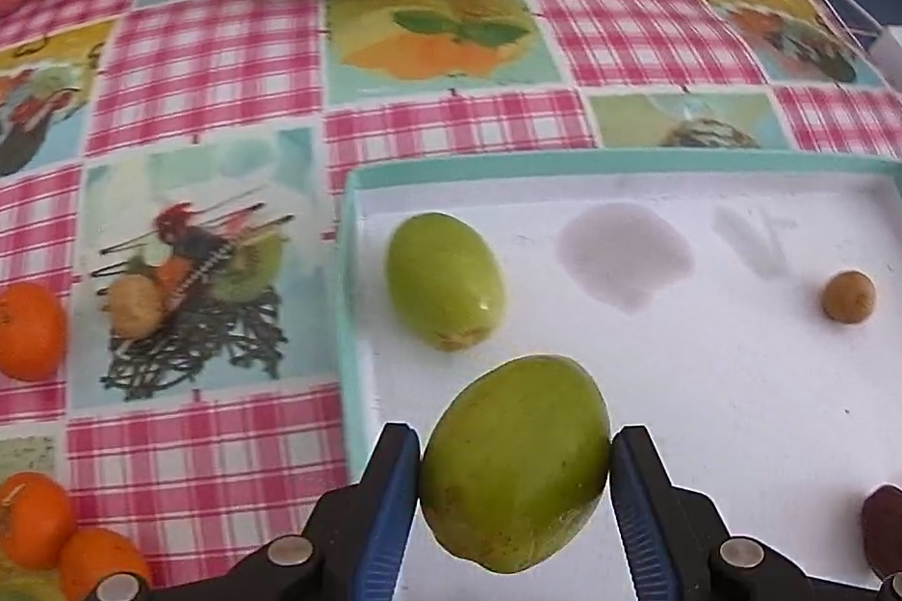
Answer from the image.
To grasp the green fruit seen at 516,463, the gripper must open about 1.4 inches.
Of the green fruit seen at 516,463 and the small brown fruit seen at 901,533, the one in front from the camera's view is the green fruit.
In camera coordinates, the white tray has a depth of 8.8 inches.
